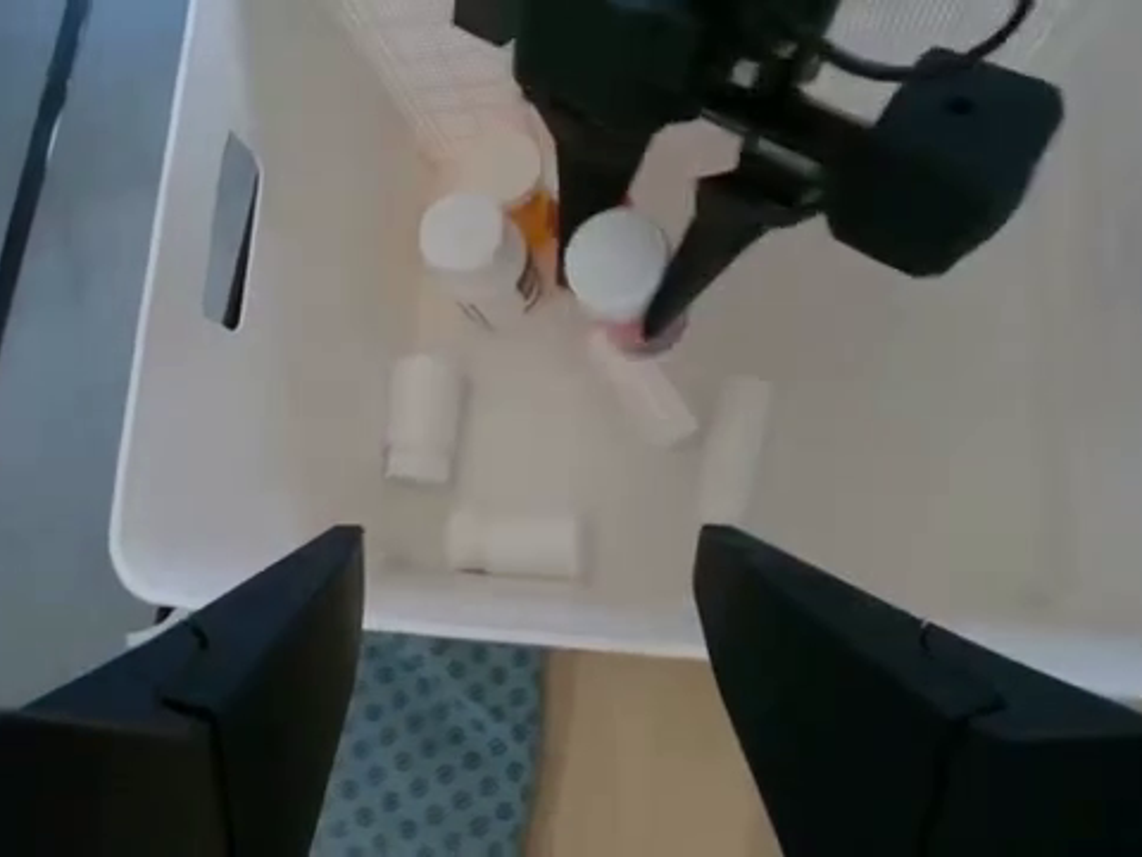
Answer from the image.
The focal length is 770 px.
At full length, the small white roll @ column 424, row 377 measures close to 71 millimetres.
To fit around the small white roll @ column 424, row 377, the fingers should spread 40 millimetres.
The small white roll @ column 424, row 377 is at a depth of 435 millimetres.
